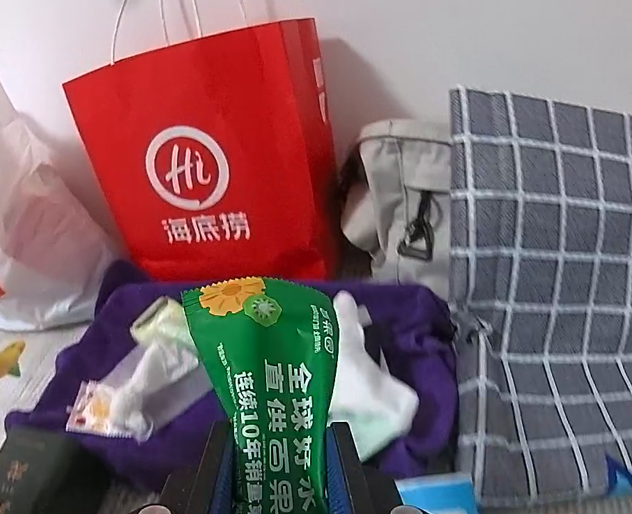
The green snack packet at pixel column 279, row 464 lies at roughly 10 cm from the camera.
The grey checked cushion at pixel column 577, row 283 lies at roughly 30 cm from the camera.
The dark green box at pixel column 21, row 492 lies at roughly 21 cm from the camera.
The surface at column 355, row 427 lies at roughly 25 cm from the camera.
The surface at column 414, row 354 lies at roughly 32 cm from the camera.
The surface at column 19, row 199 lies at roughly 37 cm from the camera.
